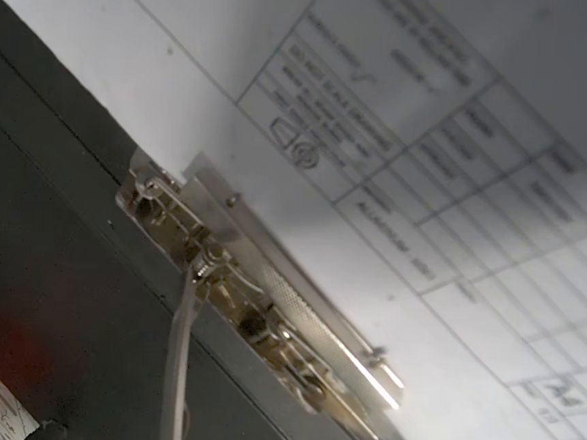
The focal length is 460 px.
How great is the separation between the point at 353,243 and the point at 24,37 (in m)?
0.098

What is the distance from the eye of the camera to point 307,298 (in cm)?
11.4

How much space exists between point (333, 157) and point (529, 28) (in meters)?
0.033

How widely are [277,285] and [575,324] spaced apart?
0.055 m

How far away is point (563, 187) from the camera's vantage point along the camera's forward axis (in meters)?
0.082

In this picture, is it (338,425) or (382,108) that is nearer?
(382,108)

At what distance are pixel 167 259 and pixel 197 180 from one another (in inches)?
1.21

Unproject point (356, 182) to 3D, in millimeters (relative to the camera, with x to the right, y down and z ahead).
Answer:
(11, -7, 95)

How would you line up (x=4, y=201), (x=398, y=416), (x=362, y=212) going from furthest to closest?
(x=4, y=201) > (x=398, y=416) > (x=362, y=212)

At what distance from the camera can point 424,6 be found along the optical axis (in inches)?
2.99

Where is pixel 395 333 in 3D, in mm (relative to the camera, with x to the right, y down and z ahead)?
(20, 23, 109)

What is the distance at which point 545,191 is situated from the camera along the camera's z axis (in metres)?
0.084

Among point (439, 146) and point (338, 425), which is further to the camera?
point (338, 425)

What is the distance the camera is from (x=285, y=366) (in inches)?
4.86

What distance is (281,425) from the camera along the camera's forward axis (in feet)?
0.478

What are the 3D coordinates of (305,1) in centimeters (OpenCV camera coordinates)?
(0.1, -3.4, 8.1)

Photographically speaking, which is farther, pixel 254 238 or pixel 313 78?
pixel 254 238

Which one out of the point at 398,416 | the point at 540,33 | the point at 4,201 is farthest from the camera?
the point at 4,201

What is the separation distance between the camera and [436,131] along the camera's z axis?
8.4cm

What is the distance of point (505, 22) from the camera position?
0.074 m

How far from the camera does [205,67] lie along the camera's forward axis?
3.70 inches

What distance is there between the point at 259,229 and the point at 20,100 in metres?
0.083

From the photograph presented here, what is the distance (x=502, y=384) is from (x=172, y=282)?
83 mm
